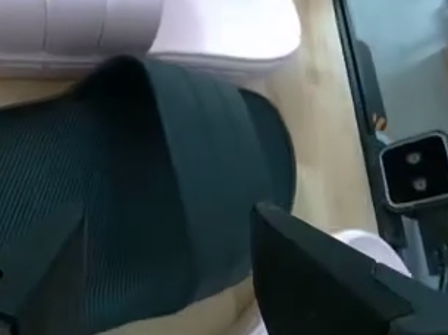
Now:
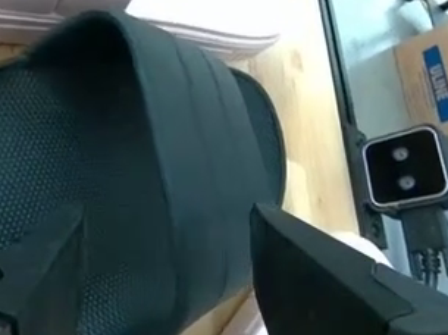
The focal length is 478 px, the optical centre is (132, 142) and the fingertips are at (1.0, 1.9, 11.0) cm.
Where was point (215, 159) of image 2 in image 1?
[224, 165]
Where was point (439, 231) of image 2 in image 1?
out of view
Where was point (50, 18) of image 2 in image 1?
[92, 59]
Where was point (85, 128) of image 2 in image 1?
[120, 145]
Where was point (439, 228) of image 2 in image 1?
out of view
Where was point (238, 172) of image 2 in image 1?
[244, 178]
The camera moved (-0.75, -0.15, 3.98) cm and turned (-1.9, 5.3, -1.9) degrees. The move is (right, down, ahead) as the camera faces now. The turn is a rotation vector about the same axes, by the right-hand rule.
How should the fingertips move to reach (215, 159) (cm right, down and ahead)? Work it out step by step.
In image 1: (224, 165)
Lens distortion: small
Corrected for the turn = (224, 165) rotated by (1.9, -5.3, 1.9) degrees = (178, 151)
Parallax in x = 178 - 215 = -37 px
Pixels from centre = 178 - 132 = 46 px
Depth = (focal length · move right - pixels from centre · move ahead) / parallax = (478 · (-0.75) - 46 · 3.98) / (-37) = (-358.5 - 183.08) / (-37) = -541.58 / (-37) = 14.6 cm
Right of the camera = (x - centre x) · depth / focal length = (215 - 132) · 14.6 / 478 = 2.5 cm
Down from the camera = (y - centre y) · depth / focal length = (159 - 142) · 14.6 / 478 = 0.5 cm
From the fingertips = (right, down, depth) - fingertips = (2.5, 0.5, 14.6) - (1.0, 1.9, 11.0) = (1.5, -1.4, 3.6) cm
Between the fingers? no
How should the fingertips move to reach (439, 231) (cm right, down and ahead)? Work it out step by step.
In image 1: out of view, so can't triangulate
Depth by eye ≈ 26.8 cm
Right of the camera ≈ 17.5 cm
Down from the camera ≈ 5.1 cm
From the fingertips = (right, down, depth) - fingertips = (17.5, 5.1, 26.8) - (1.0, 1.9, 11.0) = (16.5, 3.2, 15.8) cm
Between the fingers? no
